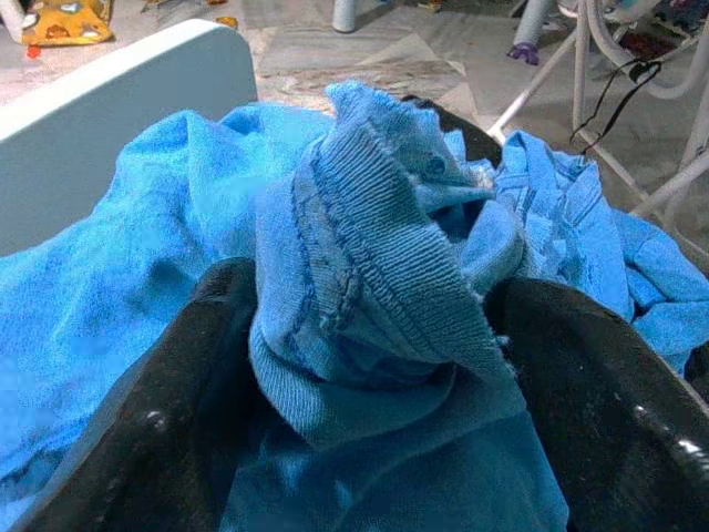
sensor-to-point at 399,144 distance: 9 centimetres
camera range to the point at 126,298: 10 centimetres
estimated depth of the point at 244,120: 14 centimetres
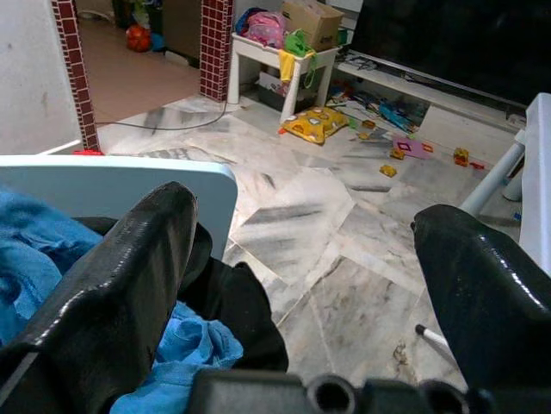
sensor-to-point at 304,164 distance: 155 centimetres
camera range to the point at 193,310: 32 centimetres
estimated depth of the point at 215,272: 37 centimetres
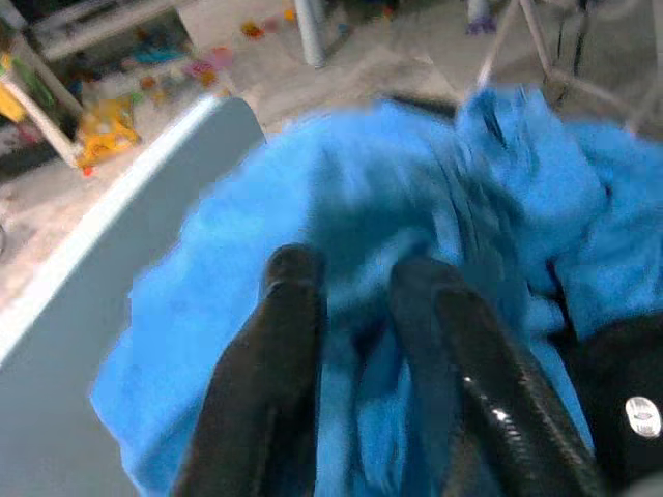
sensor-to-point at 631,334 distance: 21 centimetres
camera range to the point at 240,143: 42 centimetres
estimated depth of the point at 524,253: 24 centimetres
